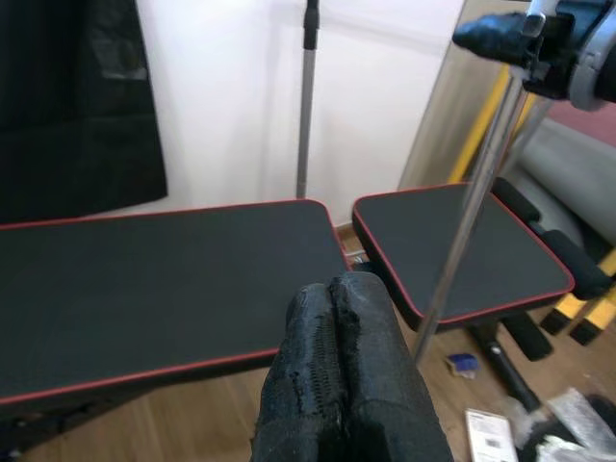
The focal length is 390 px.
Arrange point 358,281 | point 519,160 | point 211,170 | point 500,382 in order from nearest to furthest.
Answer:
point 358,281 < point 211,170 < point 500,382 < point 519,160

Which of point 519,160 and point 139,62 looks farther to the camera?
point 519,160

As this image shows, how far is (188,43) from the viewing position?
666 millimetres

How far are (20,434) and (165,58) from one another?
76.6 centimetres

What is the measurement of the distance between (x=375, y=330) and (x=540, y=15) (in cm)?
27.9

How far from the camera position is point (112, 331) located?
1.599ft

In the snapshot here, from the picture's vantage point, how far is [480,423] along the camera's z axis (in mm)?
913

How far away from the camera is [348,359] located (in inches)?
2.71

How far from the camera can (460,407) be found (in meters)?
0.946

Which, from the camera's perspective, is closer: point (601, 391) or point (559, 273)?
point (559, 273)

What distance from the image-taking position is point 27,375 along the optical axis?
0.433 m

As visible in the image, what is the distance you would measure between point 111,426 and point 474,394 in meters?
0.846

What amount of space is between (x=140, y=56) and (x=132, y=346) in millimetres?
439

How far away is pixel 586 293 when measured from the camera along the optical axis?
65.1cm

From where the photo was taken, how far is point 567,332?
115.5 cm

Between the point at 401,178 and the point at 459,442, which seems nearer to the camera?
the point at 459,442

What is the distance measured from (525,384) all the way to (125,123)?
3.498 feet

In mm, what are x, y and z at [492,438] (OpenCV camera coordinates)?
(406, 475, 889)

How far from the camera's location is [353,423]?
6.0 cm

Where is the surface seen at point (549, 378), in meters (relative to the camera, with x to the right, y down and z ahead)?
(0.625, 0.393, 1.035)

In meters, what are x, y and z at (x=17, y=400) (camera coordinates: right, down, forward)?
(-0.315, 0.180, 0.409)

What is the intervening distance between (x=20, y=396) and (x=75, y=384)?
0.051 meters

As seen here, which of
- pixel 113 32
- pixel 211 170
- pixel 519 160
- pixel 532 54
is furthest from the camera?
pixel 519 160
